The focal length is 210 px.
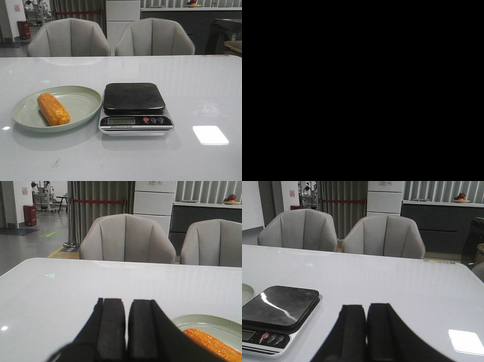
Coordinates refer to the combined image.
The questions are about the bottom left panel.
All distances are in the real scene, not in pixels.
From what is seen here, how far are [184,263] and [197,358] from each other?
1046 mm

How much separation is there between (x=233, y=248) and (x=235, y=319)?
2.471 ft

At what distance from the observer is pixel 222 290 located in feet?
2.125

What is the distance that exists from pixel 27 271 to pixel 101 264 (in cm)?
26.4

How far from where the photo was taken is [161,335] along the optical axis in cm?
8.0

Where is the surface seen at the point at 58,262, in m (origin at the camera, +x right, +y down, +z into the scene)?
(-0.243, -0.036, 0.823)

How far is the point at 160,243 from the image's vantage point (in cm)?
107.6

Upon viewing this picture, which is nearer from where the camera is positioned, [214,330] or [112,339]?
[112,339]

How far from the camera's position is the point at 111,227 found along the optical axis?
1.115 m

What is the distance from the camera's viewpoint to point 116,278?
0.708 meters

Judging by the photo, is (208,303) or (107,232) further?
(107,232)

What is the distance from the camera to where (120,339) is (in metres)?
0.083

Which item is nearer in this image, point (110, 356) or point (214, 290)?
point (110, 356)

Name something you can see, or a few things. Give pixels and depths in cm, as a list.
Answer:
- plate (212, 324): 45.0 cm

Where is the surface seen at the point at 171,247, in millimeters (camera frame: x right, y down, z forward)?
(256, -123, 1060)

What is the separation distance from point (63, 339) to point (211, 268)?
653 millimetres

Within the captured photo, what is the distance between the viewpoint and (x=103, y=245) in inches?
43.50

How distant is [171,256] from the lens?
1050 mm
